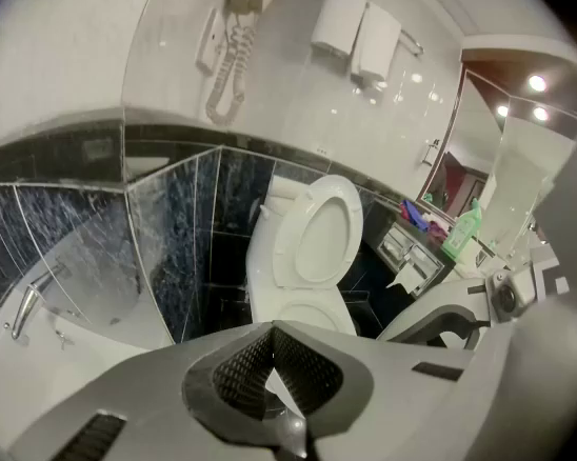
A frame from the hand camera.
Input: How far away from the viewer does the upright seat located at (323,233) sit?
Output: About 59.4 cm
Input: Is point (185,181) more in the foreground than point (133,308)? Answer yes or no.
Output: No
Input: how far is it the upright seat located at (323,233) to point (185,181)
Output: About 47.6 cm
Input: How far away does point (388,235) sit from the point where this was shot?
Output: About 73.7 cm
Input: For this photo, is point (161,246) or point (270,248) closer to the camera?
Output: Point (161,246)
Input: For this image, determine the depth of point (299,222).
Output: About 49.9 cm
